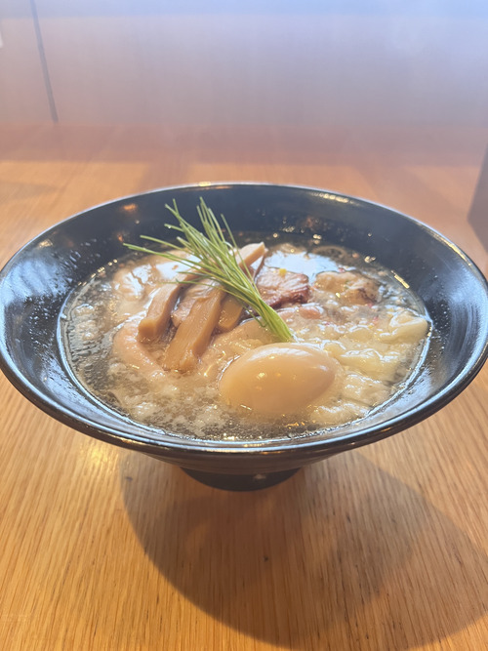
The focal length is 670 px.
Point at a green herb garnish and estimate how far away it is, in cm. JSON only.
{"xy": [218, 264], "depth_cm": 36.0}
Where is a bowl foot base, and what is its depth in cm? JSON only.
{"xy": [240, 479], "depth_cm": 31.4}
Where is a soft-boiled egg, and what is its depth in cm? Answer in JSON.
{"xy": [277, 378], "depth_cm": 30.1}
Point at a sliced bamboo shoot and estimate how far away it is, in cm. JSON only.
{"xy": [194, 333], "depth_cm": 33.6}
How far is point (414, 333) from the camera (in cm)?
33.8
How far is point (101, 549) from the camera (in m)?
0.302
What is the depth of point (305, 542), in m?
0.306
